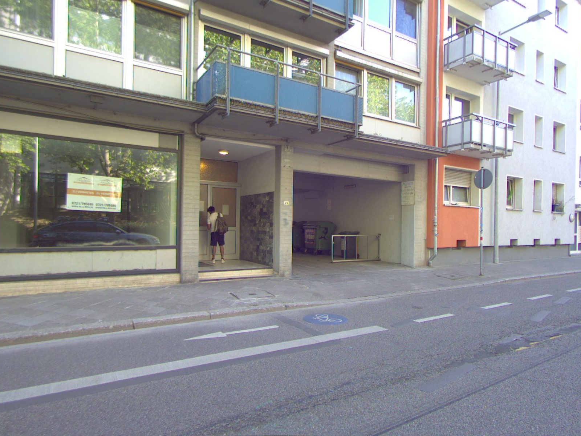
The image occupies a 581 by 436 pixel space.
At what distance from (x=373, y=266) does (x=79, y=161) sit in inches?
423

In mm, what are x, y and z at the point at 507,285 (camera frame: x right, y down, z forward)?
(5595, 1664, 9392)

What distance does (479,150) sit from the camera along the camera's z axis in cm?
1273

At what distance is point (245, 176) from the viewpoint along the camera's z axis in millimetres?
11113

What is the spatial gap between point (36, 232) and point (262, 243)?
14516 millimetres

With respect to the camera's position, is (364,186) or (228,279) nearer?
(228,279)

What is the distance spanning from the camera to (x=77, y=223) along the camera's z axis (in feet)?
62.1

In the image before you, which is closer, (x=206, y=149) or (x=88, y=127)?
(x=88, y=127)

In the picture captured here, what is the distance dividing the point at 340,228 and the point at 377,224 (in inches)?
86.1

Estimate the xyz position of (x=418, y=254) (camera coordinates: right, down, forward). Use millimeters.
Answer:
(4381, 1202, 12394)

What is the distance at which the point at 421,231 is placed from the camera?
12.5 m

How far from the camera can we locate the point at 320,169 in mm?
10852

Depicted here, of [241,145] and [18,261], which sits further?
[241,145]

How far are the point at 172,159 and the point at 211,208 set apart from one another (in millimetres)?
2141

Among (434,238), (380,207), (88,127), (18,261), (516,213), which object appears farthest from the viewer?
(516,213)

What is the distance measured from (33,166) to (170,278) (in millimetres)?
10084

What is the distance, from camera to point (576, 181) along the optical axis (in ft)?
62.8

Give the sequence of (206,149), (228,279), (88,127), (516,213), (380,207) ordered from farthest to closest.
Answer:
1. (516,213)
2. (380,207)
3. (206,149)
4. (228,279)
5. (88,127)

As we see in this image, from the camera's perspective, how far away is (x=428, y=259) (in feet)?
40.9

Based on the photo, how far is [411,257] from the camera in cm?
1224

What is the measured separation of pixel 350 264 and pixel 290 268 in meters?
2.32

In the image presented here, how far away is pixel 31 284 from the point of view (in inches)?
260

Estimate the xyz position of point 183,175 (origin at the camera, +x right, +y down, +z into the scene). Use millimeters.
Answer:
(-2440, -935, 8064)
